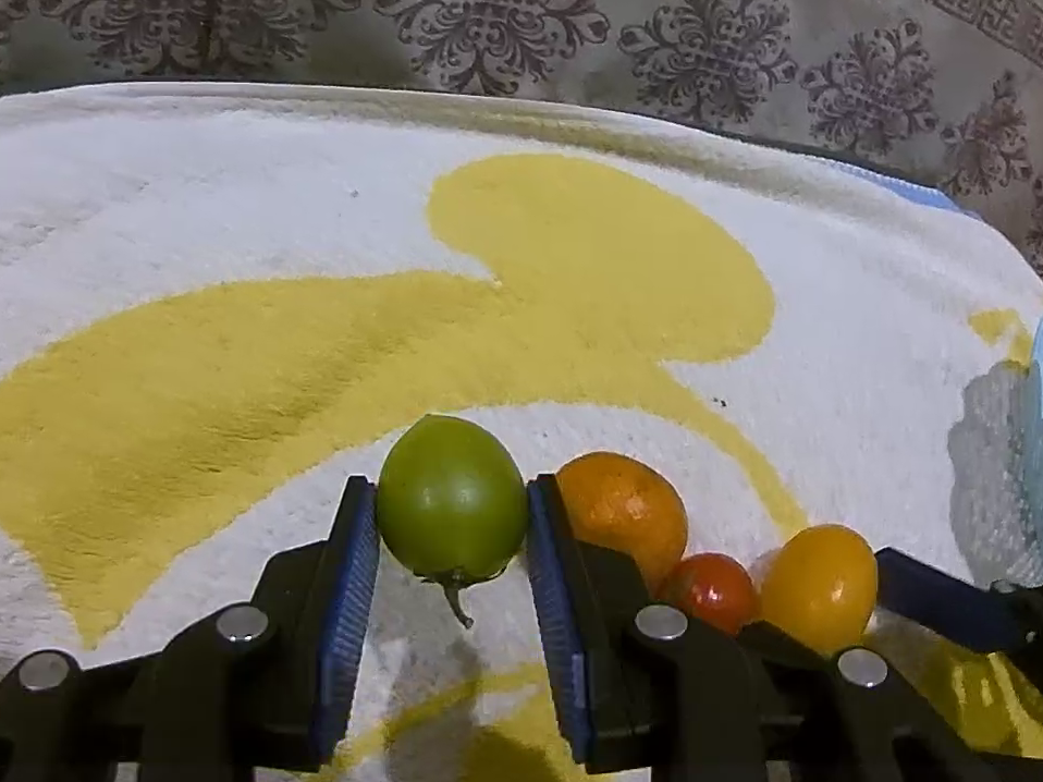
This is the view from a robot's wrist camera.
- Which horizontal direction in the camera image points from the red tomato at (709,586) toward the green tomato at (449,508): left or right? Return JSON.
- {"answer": "left"}
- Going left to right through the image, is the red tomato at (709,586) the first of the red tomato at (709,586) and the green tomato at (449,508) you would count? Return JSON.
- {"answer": "no"}
